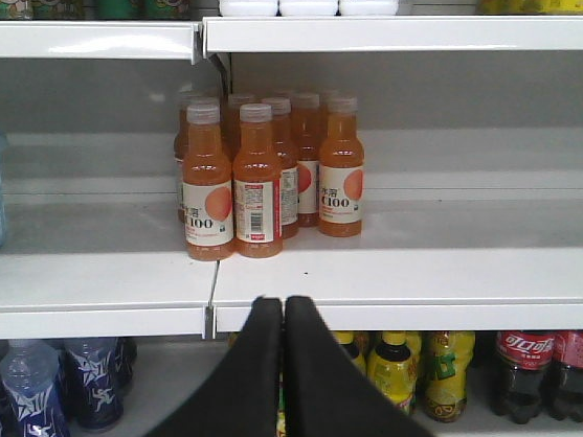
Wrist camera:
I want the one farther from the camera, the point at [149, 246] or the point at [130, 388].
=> point at [130, 388]
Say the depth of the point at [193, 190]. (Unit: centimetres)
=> 64.5
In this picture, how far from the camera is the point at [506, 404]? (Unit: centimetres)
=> 82.2
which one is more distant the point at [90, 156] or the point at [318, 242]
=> point at [90, 156]
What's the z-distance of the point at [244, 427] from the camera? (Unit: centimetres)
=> 6.9
